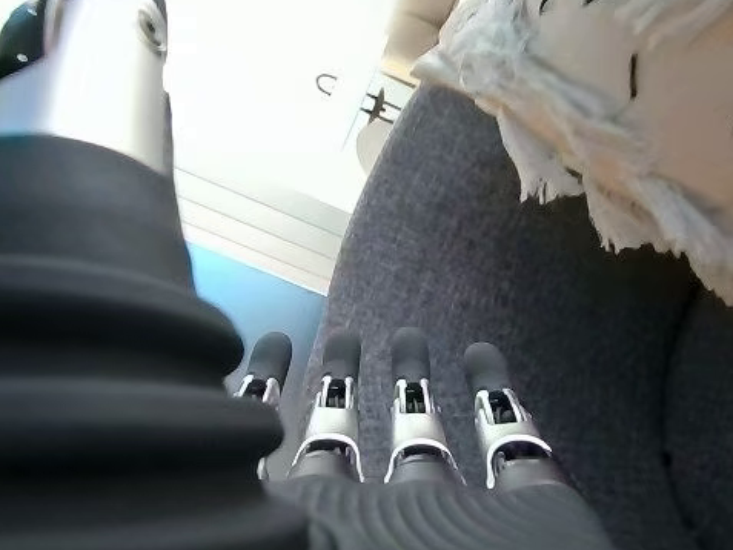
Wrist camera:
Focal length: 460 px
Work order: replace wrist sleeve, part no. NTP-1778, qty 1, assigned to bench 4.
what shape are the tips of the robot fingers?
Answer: Rounded, like blunt cylinders
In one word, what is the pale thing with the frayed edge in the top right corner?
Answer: Fabric
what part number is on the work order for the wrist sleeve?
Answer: The part number is NTP-1778.
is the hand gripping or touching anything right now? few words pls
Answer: Not visibly holding anything
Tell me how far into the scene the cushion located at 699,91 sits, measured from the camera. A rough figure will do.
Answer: Estimated at 25 cm.
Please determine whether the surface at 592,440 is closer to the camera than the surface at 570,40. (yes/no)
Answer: no
